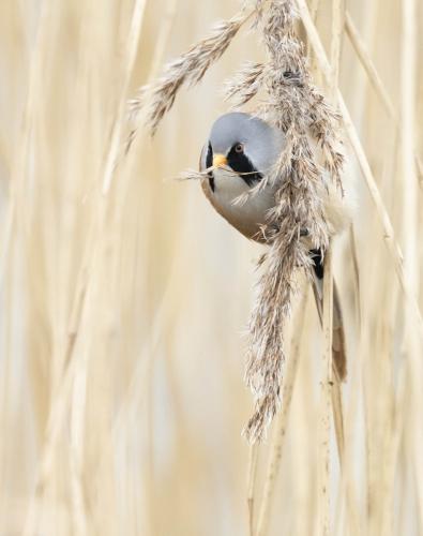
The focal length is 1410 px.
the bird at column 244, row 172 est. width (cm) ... 5
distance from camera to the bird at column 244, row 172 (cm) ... 61
